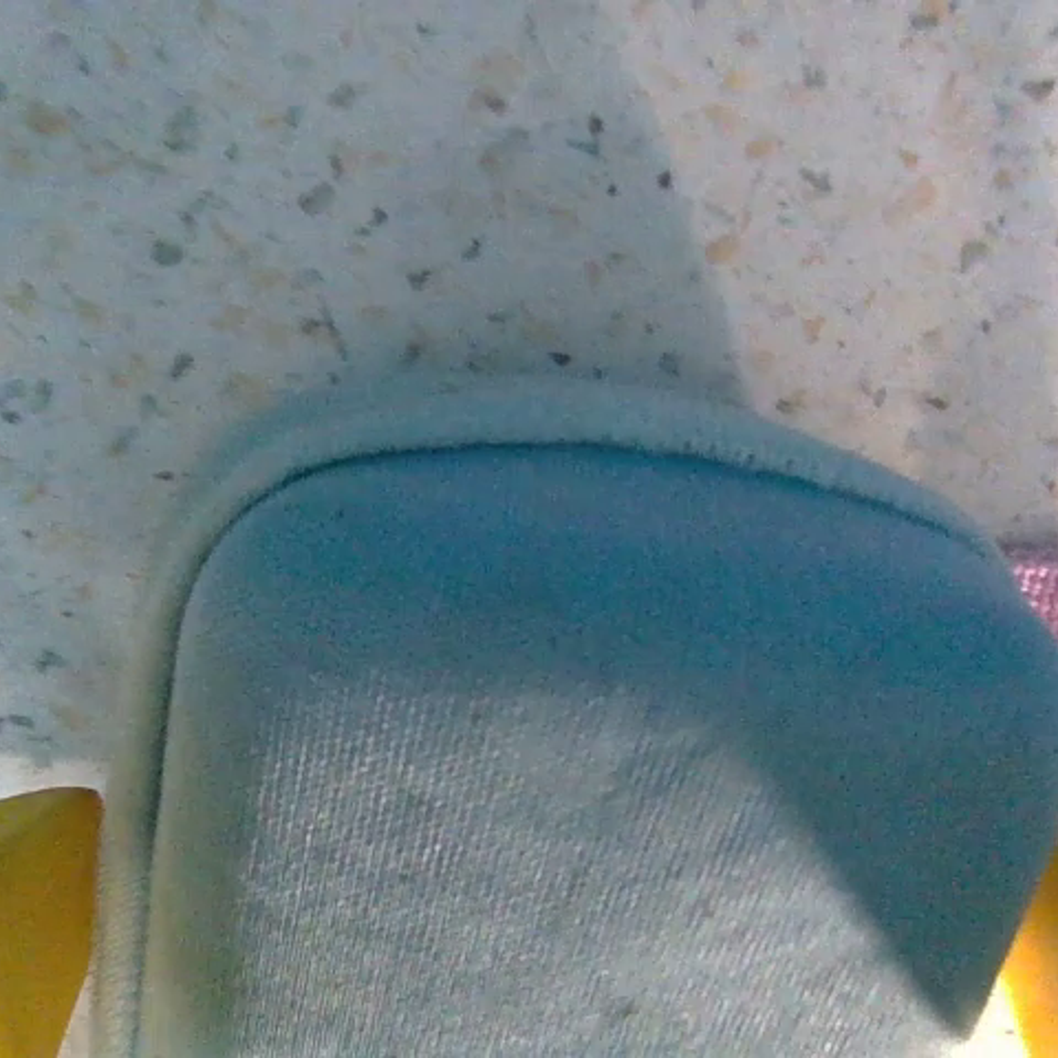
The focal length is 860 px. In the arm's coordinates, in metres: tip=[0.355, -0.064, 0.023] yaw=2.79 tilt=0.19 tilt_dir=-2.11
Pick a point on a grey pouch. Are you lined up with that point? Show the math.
Grey pouch: pixel (574, 752)
Spot straight below the gripper: (540, 843)
Error right in the picture ≈ 0.002 m
Error up in the picture ≈ 0.021 m
Picture right, in the arm's axes = (cos(yaw), sin(yaw)) = (cos(2.79), sin(2.79)) = (-0.939, 0.344)
Picture up, in the arm's axes = (-sin(yaw), cos(yaw)) = (-0.344, -0.939)
Move = error right · picture right + error up · picture up = 0.002 · (-0.939, 0.344) + 0.021 · (-0.344, -0.939) = (-0.009, -0.019) m
Goal = tip + move = (0.355, -0.064) + (-0.009, -0.019) = (0.346, -0.083) m
Distance to move = √((-0.009)² + (-0.019)²) = 0.021 m
Lined up (within 0.02 m)? 0.021 ≥ 0.02, so no
